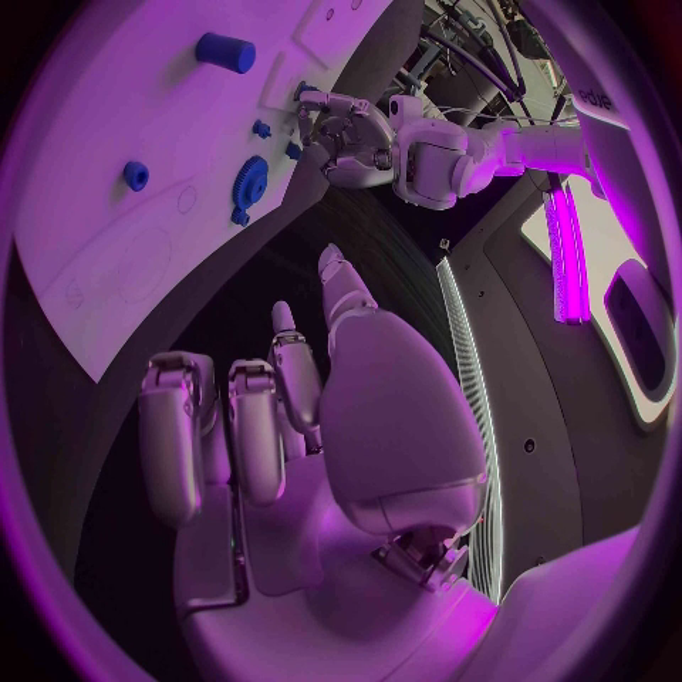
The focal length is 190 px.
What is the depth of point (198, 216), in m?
0.159
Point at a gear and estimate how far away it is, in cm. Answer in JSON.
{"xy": [249, 186], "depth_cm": 19.8}
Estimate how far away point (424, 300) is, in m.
1.747
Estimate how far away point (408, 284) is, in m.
1.669
